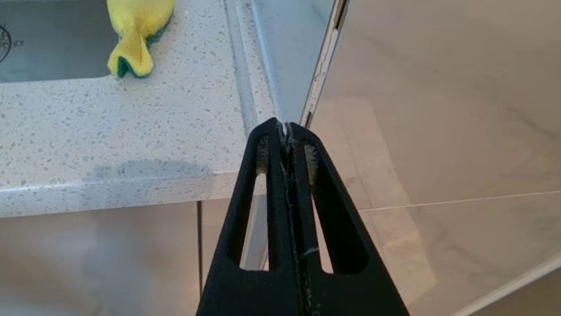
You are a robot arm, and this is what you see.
Is it the spot at pixel (472, 118) or the spot at pixel (219, 97) that's closer to the camera?
1) the spot at pixel (219, 97)
2) the spot at pixel (472, 118)
2) the spot at pixel (472, 118)

What's the distance to the spot at pixel (111, 223) from the camera position?
1) 0.34 m
2) 1.23 m
3) 0.65 m
1) 0.34 m

Looking at this photo, would you say the spot at pixel (410, 106) is nearer to the camera than the spot at pixel (201, 174)?
1) Yes
2) No
1) Yes

Say the depth of the spot at pixel (17, 236).
1) 0.10 m
2) 0.62 m
3) 0.34 m
4) 0.18 m
3) 0.34 m

Give an estimate of the distance between the spot at pixel (410, 106) and the spot at pixel (201, 174).
1) 0.15 m
2) 0.31 m
3) 0.03 m
4) 0.07 m
1) 0.15 m

what depth is the spot at pixel (116, 191) at
1) 1.32 m
2) 0.80 m
3) 0.30 m
4) 0.49 m
3) 0.30 m

